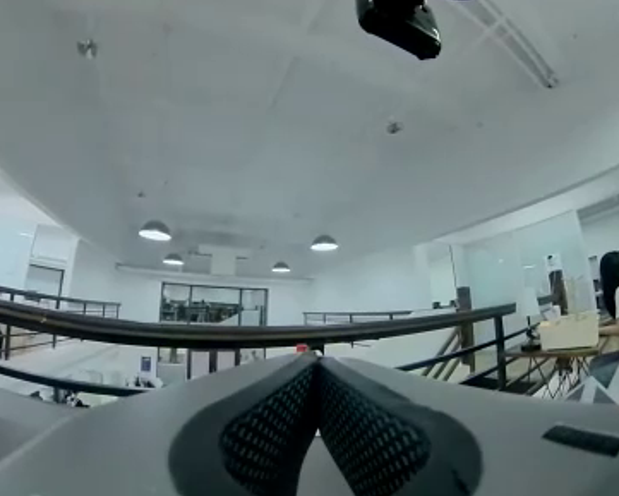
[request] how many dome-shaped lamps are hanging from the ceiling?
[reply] there are four dome-shaped lamps.
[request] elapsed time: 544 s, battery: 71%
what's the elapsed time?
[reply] the elapsed time is 544 s.
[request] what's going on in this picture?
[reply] it's a wide view from a gripper with dark textured fingers, looking out over a dark railing into a bright white indoor space with hanging lamps and a large window at the far end.
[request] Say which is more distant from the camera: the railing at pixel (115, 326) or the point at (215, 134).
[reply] point at (215, 134)
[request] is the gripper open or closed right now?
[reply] looks closed, tips together
